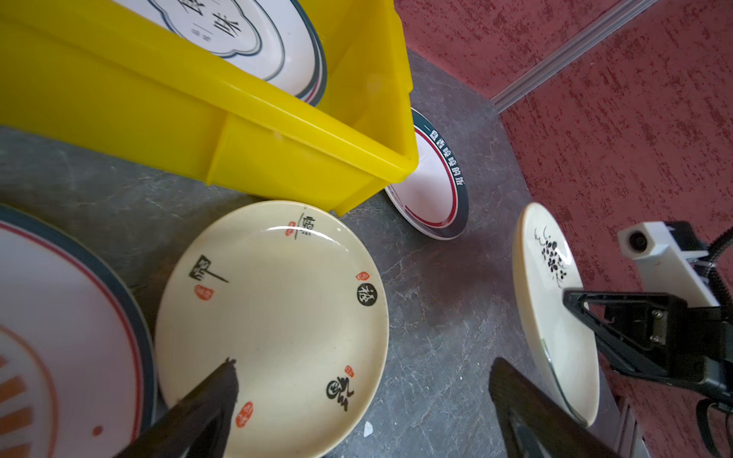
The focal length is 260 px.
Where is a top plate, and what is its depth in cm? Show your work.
Location: (273, 296)
Edge pixels: (156, 329), (388, 329)
Size in pixels = 388 - 156 = 232 px
Actual size ≈ 15.1 cm
Distance = focal length · actual size / size in pixels = 260 · 15.1 / 232 = 16.9 cm
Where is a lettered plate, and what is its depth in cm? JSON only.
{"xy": [77, 371], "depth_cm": 11.1}
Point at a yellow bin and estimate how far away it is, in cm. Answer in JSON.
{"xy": [108, 84], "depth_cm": 10.4}
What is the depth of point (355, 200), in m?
0.197
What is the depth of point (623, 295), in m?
0.235
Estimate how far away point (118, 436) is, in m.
0.110
